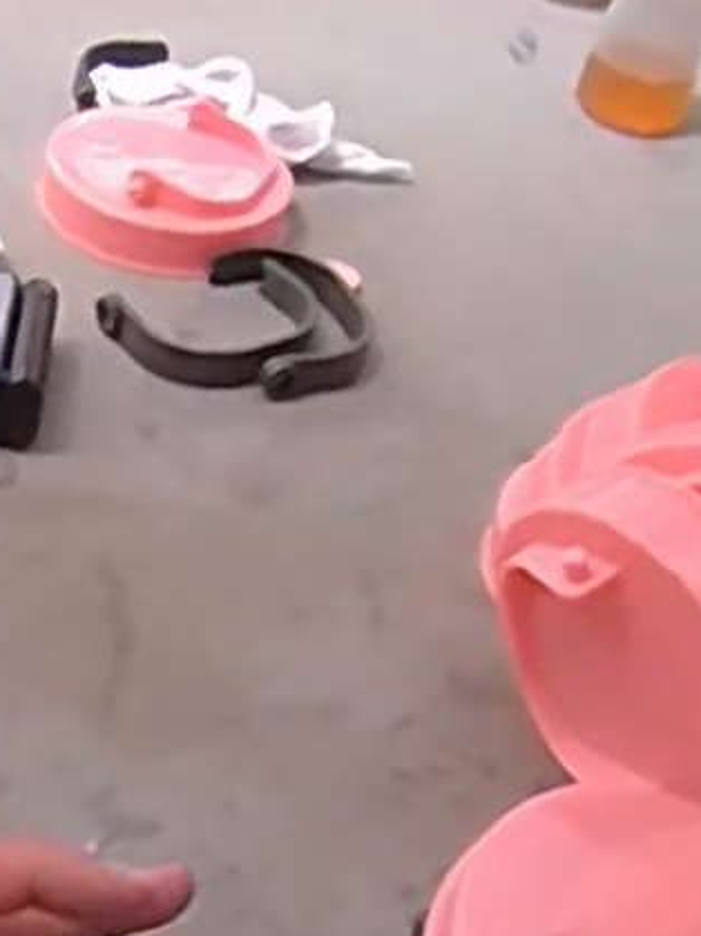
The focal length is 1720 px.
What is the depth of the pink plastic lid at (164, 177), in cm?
65.1
